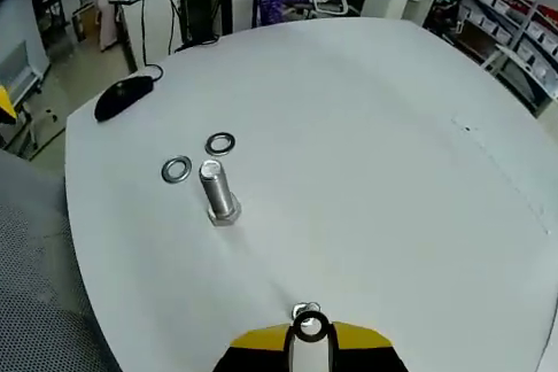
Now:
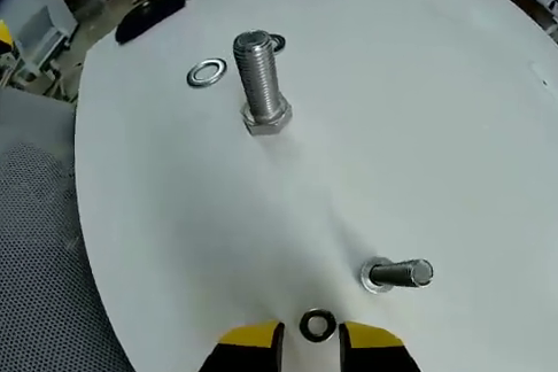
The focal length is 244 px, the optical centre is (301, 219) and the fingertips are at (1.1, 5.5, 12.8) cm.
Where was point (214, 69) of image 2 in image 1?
[182, 167]
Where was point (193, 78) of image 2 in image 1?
[166, 173]
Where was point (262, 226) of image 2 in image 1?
[225, 292]
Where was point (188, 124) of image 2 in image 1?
[163, 215]
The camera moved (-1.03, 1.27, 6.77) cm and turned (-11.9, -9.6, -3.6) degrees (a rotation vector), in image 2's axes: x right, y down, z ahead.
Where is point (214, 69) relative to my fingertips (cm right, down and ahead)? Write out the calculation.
In image 1: (182, 167)
Lens distortion: too large to triangulate
Depth ≈ 16.9 cm
Right of the camera ≈ -7.4 cm
Down from the camera ≈ -12.8 cm
Offset = (right, down, depth) − fingertips = (-7.4, -12.8, 16.9) − (1.1, 5.5, 12.8) = (-8.5, -18.3, 4.1) cm
Between the fingers? no
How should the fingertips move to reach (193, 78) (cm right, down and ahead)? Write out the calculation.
In image 1: (166, 173)
Lens distortion: too large to triangulate
Depth ≈ 16.7 cm
Right of the camera ≈ -9.2 cm
Down from the camera ≈ -12.0 cm
Offset = (right, down, depth) − fingertips = (-9.2, -12.0, 16.7) − (1.1, 5.5, 12.8) = (-10.3, -17.5, 3.9) cm
Between the fingers? no
